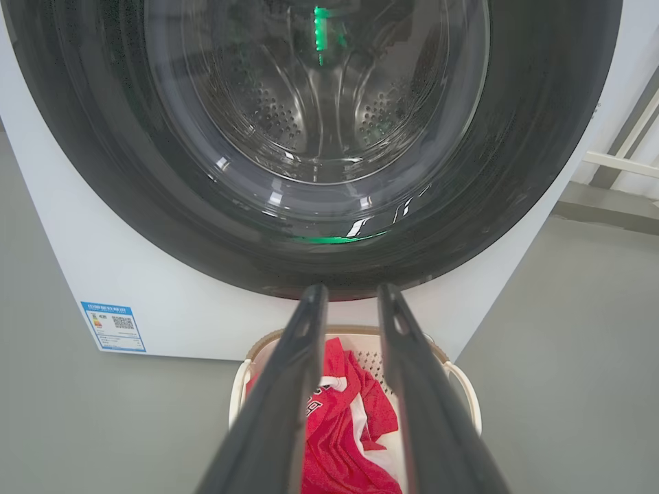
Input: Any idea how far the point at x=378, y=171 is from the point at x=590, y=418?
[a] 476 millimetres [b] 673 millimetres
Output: [b]
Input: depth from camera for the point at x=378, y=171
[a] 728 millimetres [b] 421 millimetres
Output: [b]
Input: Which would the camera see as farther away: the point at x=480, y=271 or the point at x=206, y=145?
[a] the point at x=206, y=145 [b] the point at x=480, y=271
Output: [b]
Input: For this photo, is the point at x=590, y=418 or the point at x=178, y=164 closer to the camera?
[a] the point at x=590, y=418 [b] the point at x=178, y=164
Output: [b]
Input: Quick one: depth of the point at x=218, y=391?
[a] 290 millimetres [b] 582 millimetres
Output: [b]
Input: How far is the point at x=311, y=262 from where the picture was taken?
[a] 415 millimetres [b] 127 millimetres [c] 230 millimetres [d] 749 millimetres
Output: [a]
